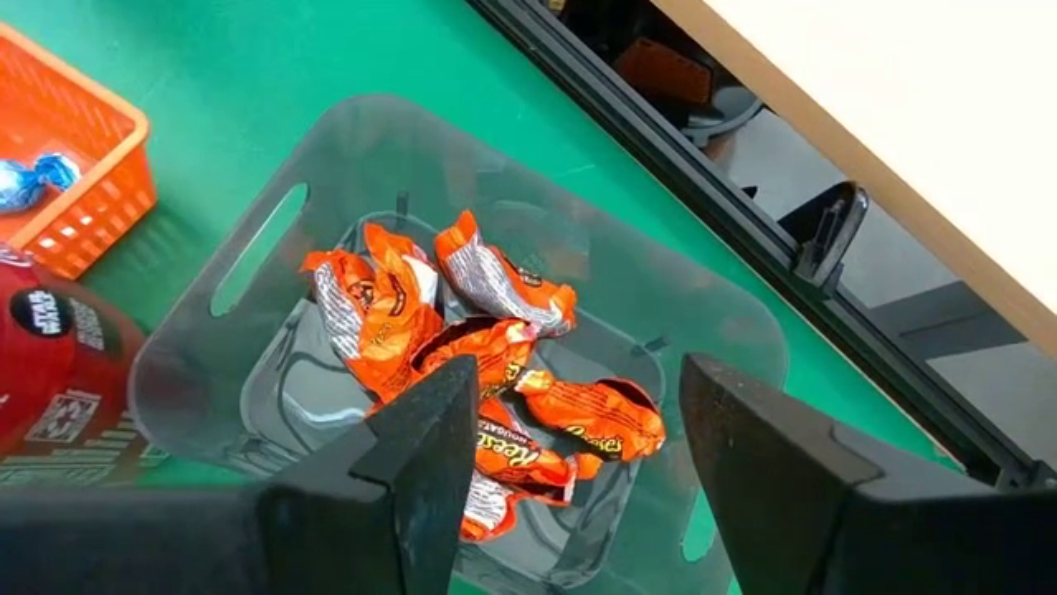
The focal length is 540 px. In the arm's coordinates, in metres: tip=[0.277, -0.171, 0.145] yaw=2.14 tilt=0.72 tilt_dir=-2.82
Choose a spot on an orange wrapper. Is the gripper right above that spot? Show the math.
Orange wrapper: at (507, 290)
Going straight down, the gripper lands at: (485, 438)
Error right in the image ≈ 0.008 m
Error up in the image ≈ 0.064 m
Image right, in the arm's axes = (cos(yaw), sin(yaw)) = (cos(2.14), sin(2.14)) = (-0.539, 0.842)
Image up, in the arm's axes = (-sin(yaw), cos(yaw)) = (-0.842, -0.539)
Move = error right * image right + error up * image up = 0.008 * (-0.539, 0.842) + 0.064 * (-0.842, -0.539) = (-0.058, -0.028) m
New position = tip + move = (0.277, -0.171) + (-0.058, -0.028) = (0.219, -0.199) m
Distance to move = sqrt((-0.058)^2 + (-0.028)^2) = 0.064 m
Lined up (within 0.02 m)? 0.064 >= 0.02, so no
